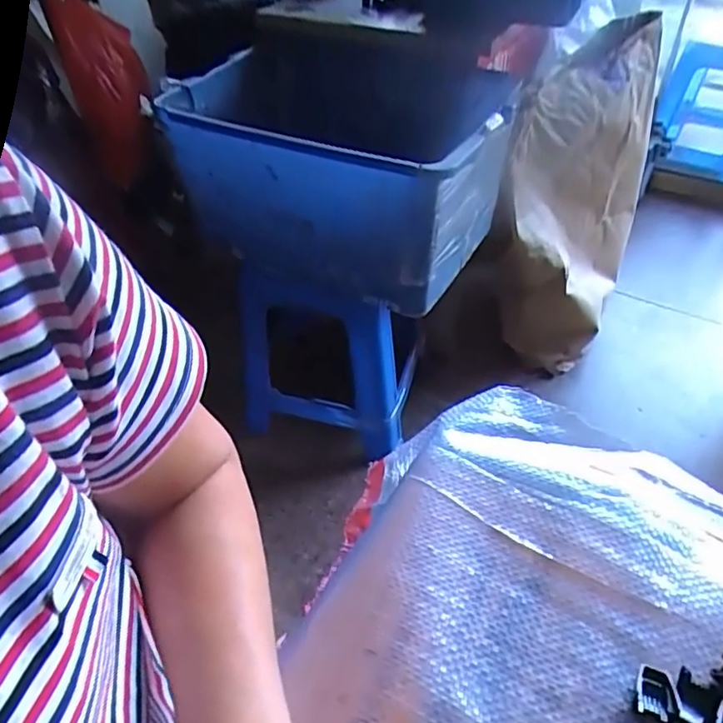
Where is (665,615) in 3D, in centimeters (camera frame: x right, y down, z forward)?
(16.1, 13.5, 31.1)

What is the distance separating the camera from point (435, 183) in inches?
28.89

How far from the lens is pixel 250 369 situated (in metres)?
1.251

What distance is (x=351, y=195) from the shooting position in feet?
2.638

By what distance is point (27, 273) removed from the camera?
0.192 meters

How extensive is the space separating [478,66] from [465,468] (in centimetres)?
76.1

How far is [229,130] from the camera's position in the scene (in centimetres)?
81.7

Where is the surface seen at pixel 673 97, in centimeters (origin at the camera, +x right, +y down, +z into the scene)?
(125.9, -106.8, 236.9)

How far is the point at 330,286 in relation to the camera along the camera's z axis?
100.0cm

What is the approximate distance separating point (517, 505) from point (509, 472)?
0.024 m

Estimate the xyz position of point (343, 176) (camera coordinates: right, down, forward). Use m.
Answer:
(-0.024, -0.245, 0.777)

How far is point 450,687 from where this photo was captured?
288mm

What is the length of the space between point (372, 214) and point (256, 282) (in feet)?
1.238

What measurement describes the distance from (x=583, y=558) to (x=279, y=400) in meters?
0.974

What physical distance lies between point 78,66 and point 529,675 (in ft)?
4.097

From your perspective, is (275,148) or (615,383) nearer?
(275,148)

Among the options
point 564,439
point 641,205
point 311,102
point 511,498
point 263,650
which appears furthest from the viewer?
point 641,205

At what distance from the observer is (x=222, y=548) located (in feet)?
0.996

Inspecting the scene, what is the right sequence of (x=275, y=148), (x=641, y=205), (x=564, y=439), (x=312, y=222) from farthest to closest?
(x=641, y=205), (x=312, y=222), (x=275, y=148), (x=564, y=439)

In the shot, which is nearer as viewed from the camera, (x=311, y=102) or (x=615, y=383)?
(x=311, y=102)

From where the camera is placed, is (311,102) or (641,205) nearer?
(311,102)

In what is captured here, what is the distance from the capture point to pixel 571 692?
289 mm

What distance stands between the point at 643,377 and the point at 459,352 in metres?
0.461
